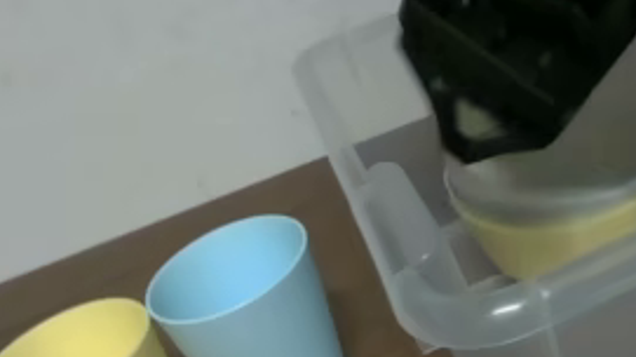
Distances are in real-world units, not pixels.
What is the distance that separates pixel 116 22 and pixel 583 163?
36.6 cm

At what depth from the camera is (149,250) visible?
0.598 meters

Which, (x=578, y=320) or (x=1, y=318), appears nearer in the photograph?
(x=578, y=320)

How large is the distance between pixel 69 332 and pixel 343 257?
177mm

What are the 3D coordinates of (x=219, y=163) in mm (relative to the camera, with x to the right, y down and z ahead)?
(-75, -11, 626)

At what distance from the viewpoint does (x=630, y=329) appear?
18.6 cm

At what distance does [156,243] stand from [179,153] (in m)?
0.071

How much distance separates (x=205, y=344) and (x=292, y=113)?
0.311 m

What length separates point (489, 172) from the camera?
362 mm

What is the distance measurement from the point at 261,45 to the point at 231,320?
1.027 ft

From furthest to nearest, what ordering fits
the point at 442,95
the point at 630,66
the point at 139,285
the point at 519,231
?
the point at 139,285, the point at 630,66, the point at 519,231, the point at 442,95

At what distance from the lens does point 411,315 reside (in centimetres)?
18.7

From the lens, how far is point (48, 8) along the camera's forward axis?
1.870 feet

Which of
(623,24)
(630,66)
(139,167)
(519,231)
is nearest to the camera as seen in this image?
(623,24)

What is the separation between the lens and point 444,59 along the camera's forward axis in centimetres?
24.0

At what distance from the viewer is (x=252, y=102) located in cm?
61.0

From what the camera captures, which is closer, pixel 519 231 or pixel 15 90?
pixel 519 231

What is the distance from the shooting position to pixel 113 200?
63.0 centimetres

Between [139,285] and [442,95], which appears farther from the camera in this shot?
[139,285]

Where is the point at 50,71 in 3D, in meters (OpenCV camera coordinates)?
(-0.187, -0.075, 0.587)

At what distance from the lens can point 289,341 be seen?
13.33 inches

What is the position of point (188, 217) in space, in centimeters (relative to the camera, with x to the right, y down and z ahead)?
(-9.8, 3.1, 62.2)

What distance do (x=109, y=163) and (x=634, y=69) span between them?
39.4 centimetres
